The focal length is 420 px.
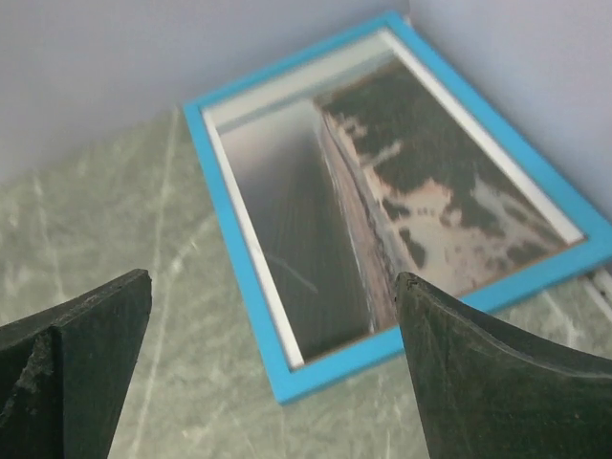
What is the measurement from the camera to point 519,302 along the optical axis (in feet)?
1.244

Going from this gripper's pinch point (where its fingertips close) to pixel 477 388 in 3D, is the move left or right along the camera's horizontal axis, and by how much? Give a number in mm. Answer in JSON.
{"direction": "right", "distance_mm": 47}

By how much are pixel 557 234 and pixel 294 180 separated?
0.281 metres

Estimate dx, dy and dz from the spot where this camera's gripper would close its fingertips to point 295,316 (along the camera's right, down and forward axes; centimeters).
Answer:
(0.2, 6.7, 26.0)

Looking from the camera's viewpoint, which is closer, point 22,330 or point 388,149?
point 22,330

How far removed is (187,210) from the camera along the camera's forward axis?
0.518m

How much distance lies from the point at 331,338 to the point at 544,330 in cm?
18.4

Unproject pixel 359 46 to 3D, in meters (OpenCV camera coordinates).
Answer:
(0.075, -0.264, 0.598)

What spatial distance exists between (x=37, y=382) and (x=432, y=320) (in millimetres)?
93

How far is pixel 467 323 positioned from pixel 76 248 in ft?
1.792

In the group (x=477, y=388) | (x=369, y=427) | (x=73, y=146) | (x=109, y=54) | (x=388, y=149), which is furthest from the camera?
(x=73, y=146)

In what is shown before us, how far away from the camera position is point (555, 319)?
36.8 centimetres

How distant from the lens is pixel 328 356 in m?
0.376

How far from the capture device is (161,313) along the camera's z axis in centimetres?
45.1

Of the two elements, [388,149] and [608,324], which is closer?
[608,324]

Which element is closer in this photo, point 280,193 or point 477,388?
point 477,388

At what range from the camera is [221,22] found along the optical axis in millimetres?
549

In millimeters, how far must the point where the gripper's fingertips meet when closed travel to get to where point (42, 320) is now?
74

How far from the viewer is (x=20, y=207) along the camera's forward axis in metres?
0.591

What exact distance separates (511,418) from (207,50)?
1.972 ft

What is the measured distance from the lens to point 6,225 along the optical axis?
577mm

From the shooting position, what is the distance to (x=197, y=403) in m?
0.393

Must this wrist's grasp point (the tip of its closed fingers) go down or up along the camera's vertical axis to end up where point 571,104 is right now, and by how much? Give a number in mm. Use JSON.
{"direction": "up", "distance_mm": 130}

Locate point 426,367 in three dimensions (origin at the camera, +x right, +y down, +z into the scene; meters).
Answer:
(0.033, 0.038, 0.116)

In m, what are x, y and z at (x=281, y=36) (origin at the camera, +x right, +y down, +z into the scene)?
(-0.036, -0.277, 0.593)

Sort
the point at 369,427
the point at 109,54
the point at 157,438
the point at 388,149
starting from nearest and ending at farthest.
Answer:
1. the point at 369,427
2. the point at 157,438
3. the point at 388,149
4. the point at 109,54

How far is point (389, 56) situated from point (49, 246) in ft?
1.741
